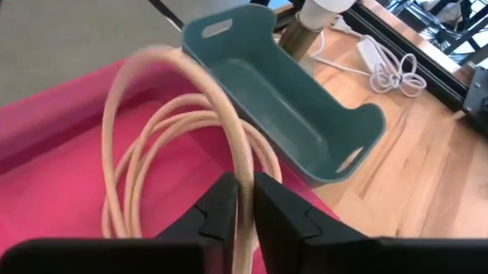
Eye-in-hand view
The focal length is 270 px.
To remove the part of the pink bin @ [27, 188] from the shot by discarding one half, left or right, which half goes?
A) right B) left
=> B
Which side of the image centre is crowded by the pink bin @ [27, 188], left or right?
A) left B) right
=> A
